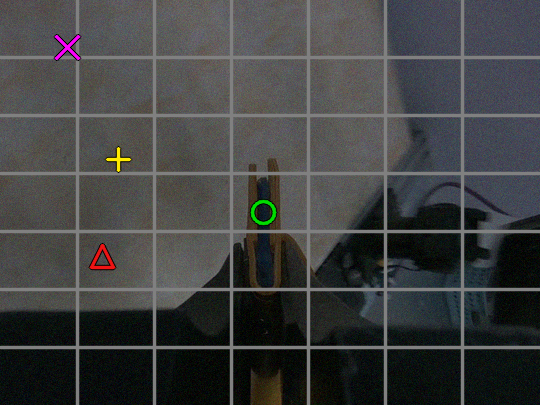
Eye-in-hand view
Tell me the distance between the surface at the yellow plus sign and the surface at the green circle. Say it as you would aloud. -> One hundred eighty-two millimetres
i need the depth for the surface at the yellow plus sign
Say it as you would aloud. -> Two hundred sixty-eight millimetres
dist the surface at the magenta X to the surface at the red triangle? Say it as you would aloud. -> One hundred forty-four millimetres
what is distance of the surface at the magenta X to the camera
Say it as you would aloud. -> Two hundred forty-one millimetres
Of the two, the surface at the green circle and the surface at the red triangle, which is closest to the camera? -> The surface at the green circle
